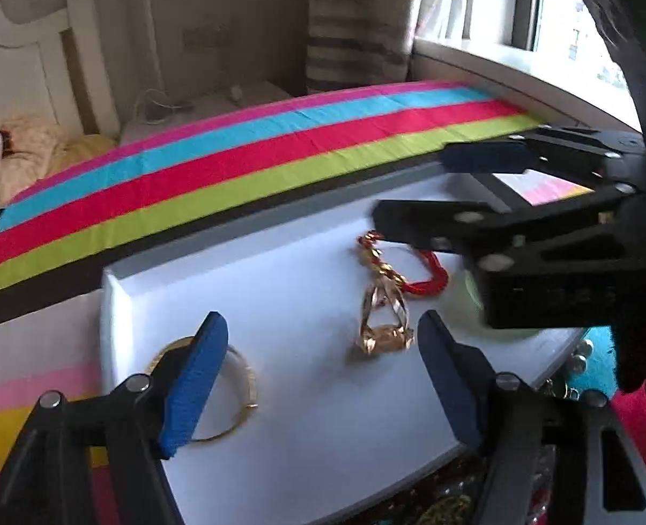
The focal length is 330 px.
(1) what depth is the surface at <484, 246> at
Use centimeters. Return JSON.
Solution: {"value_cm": 9.1}
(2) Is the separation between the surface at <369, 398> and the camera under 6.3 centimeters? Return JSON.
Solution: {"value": false}
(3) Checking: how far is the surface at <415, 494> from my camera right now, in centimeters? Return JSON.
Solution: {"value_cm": 11.8}
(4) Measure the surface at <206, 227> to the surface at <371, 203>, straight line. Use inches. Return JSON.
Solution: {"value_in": 5.1}
